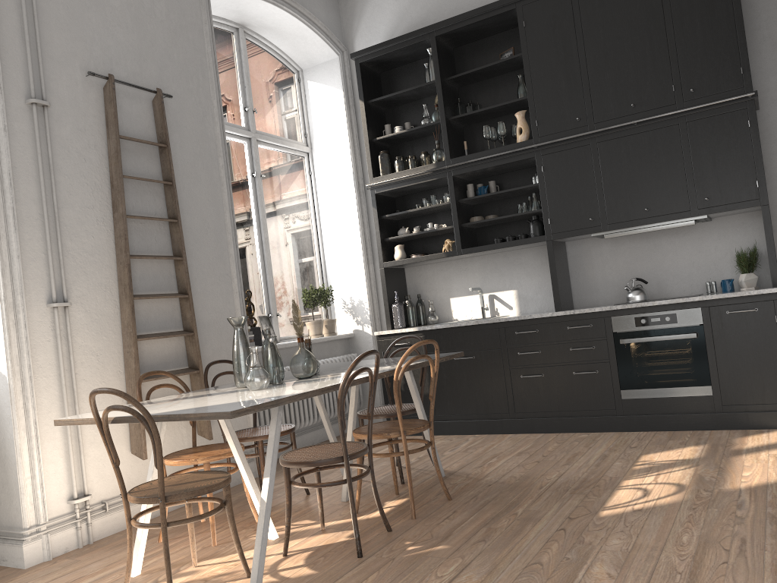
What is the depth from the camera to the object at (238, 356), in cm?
365.6
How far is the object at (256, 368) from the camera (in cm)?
338.7
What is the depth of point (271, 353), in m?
3.641
